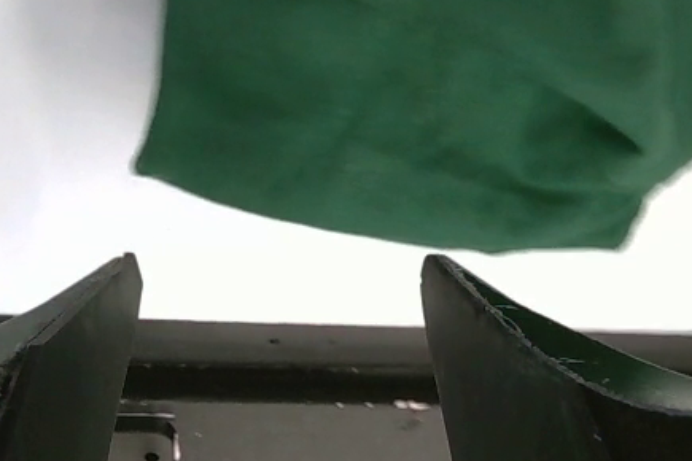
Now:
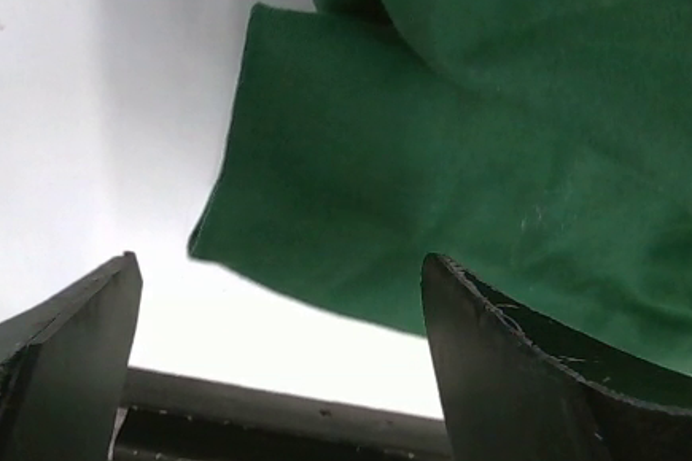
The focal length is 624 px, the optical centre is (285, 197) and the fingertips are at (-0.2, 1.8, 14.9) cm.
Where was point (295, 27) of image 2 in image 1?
out of view
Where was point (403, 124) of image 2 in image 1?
[308, 37]
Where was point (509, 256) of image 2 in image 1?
[409, 149]
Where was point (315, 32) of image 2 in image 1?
out of view
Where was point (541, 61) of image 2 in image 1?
out of view
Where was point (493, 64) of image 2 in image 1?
out of view
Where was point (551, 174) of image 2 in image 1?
[435, 75]
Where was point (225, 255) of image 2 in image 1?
[166, 167]
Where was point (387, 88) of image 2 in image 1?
[290, 6]
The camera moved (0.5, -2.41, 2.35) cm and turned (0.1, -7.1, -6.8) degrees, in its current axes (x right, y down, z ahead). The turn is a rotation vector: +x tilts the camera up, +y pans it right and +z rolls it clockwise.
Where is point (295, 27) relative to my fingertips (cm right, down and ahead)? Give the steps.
Match in image 1: out of view, so can't triangulate
Depth ≈ 14.0 cm
Right of the camera = (x − centre x) × depth / focal length = (295 − 285) × 14.0 / 624 = 0.2 cm
Down from the camera = (y − centre y) × depth / focal length = (27 − 197) × 14.0 / 624 = -3.8 cm
From the fingertips = (right, down, depth) − fingertips = (0.2, -3.8, 14.0) − (-0.2, 1.8, 14.9) = (0.4, -5.6, -0.9) cm
Is that point where the fingertips would close? no
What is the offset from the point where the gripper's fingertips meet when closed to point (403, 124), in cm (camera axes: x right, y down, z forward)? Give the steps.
Match in image 1: (308, 37)
Lens distortion: small
With the camera's turn undone = (308, 37) rotated by (-0.1, 7.1, 6.8) degrees = (405, 44)
Shift in y = 44 − 124 = -80 px
Pixels from centre = 44 − 197 = -153 px
Depth = (focal length × move down − pixels from centre × move ahead) / shift = (624 × (-2.41) − (-153) × 2.35) / (-80) = (-1503.84 − (-359.55)) / (-80) = -1144.29 / (-80) = 14.3 cm
Right of the camera = (x − centre x) × depth / focal length = (403 − 285) × 14.3 / 624 = 2.7 cm
Down from the camera = (y − centre y) × depth / focal length = (124 − 197) × 14.3 / 624 = -1.7 cm
From the fingertips = (right, down, depth) − fingertips = (2.7, -1.7, 14.3) − (-0.2, 1.8, 14.9) = (2.9, -3.5, -0.6) cm
Is that point where the fingertips would close? no
